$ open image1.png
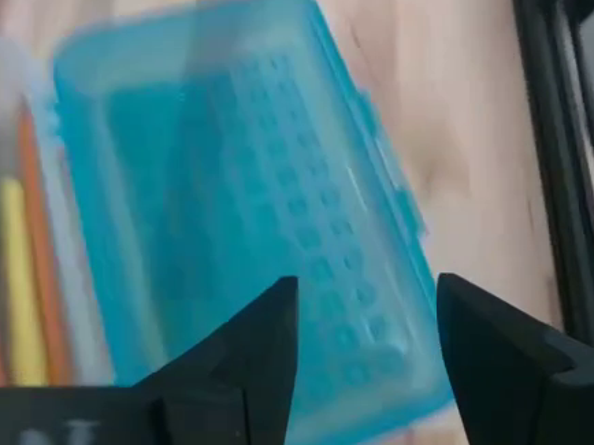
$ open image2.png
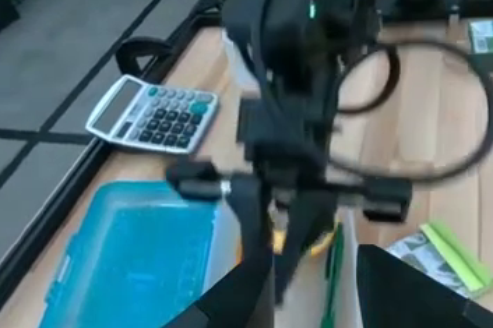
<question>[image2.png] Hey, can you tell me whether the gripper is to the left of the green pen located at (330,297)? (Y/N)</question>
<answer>Y.</answer>
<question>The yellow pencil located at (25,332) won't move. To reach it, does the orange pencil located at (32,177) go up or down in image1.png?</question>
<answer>Down.</answer>
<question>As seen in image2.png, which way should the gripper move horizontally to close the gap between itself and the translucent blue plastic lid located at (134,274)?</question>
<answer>Left.</answer>
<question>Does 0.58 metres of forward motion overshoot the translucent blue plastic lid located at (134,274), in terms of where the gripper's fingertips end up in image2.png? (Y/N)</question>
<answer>Y.</answer>
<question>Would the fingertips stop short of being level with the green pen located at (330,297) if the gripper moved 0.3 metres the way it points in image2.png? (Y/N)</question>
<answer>N.</answer>
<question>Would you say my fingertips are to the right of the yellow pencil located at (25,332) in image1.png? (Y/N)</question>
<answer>Y.</answer>
